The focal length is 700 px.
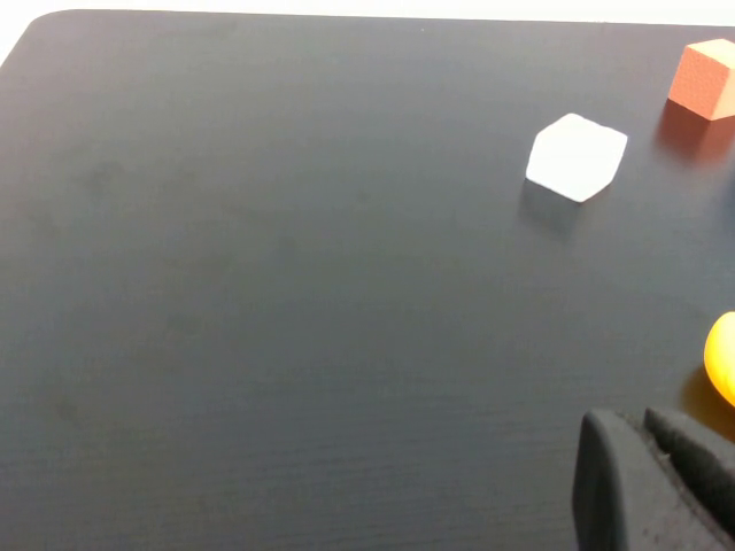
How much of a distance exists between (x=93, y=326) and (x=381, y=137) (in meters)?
0.21

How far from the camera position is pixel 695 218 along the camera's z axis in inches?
14.43

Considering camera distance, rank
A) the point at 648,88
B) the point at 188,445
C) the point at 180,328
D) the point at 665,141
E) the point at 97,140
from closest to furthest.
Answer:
the point at 188,445, the point at 180,328, the point at 97,140, the point at 665,141, the point at 648,88

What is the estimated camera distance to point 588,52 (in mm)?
545

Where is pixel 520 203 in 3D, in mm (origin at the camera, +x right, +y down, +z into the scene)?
(79, -41, 367)

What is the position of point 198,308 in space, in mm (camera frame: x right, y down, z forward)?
(-71, 11, 287)

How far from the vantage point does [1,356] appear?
0.26 meters

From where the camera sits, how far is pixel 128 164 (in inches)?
14.60

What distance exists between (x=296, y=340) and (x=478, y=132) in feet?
0.70

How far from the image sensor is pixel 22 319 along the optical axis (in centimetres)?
27.6

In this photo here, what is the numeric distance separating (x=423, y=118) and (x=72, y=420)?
28.3 centimetres

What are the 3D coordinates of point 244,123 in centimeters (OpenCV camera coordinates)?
(-7.5, -9.5, 41.7)

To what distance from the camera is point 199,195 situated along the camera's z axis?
35.3 cm

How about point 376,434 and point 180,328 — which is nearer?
point 376,434

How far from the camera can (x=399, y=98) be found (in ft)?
1.50

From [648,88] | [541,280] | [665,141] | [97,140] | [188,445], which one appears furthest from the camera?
[648,88]

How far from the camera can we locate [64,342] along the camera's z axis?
0.27 metres

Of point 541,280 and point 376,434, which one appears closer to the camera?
point 376,434

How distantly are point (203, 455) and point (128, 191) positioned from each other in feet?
0.56

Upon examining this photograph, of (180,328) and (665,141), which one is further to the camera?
(665,141)

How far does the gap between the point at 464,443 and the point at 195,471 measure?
0.09 metres

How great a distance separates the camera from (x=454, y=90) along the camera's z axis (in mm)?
474
